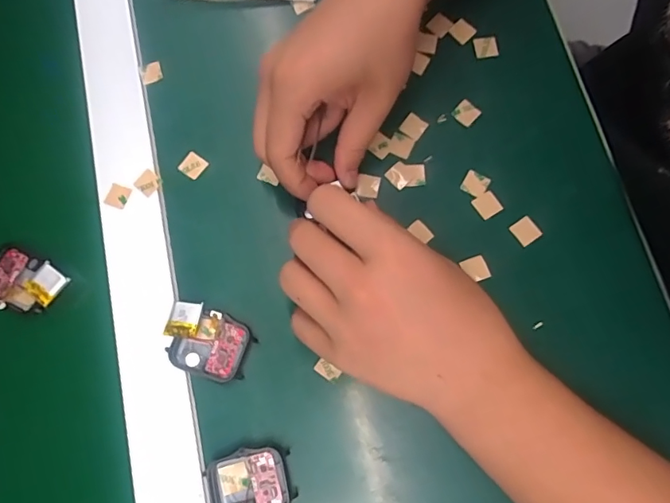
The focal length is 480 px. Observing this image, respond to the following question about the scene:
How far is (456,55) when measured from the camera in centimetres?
34.6

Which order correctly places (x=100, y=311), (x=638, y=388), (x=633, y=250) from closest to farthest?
(x=638, y=388) → (x=633, y=250) → (x=100, y=311)

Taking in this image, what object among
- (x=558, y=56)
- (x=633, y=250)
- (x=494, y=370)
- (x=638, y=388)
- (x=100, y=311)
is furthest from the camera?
(x=100, y=311)

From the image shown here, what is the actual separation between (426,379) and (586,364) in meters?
0.11

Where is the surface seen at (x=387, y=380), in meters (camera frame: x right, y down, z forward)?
(0.027, 0.065, 0.244)

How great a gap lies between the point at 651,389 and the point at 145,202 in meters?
0.33

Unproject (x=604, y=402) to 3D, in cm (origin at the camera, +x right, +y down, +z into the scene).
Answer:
(15.1, 8.4, 27.0)

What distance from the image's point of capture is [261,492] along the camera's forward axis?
0.27 metres

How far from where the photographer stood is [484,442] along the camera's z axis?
0.24 meters

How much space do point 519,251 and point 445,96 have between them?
0.389 ft

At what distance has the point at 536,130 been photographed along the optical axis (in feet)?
1.07

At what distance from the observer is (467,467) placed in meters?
0.28

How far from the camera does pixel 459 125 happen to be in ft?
1.09

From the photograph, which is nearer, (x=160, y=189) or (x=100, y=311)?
(x=160, y=189)

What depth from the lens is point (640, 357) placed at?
0.925ft

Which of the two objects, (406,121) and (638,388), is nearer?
(638,388)

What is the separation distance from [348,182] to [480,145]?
3.79 inches

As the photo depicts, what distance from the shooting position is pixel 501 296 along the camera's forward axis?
11.93 inches

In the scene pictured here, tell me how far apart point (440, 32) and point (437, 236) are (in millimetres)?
153

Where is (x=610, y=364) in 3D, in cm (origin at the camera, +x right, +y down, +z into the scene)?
(16.1, 6.6, 28.2)

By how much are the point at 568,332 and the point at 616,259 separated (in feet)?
0.19

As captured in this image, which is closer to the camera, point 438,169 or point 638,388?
point 638,388

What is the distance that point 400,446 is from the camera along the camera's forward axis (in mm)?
282
